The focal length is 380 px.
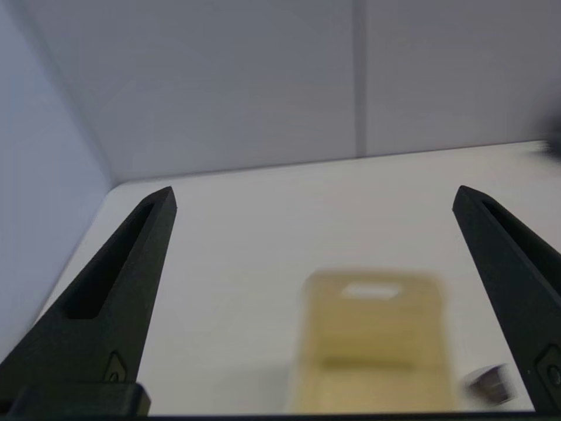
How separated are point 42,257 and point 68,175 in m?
0.122

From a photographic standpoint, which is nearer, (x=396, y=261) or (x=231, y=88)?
(x=396, y=261)

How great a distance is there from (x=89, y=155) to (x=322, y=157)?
1.167ft

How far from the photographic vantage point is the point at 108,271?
86 millimetres

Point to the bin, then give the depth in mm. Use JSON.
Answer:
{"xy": [373, 338], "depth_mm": 311}

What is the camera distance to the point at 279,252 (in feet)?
1.525

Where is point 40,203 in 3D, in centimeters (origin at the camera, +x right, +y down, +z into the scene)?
(-29.8, -0.8, 47.4)

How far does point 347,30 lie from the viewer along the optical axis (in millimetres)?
468

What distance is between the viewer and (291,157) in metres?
0.592

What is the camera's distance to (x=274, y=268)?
44.6cm

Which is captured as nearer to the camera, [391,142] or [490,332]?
[490,332]

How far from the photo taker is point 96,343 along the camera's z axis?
0.223 feet

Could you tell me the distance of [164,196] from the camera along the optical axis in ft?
0.371

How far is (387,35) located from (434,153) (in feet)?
0.642

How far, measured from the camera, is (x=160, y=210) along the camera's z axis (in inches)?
4.18

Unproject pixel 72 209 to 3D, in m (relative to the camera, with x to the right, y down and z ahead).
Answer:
(-0.289, -0.002, 0.530)

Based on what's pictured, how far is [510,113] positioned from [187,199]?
1.598 feet

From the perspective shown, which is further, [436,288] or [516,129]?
[516,129]
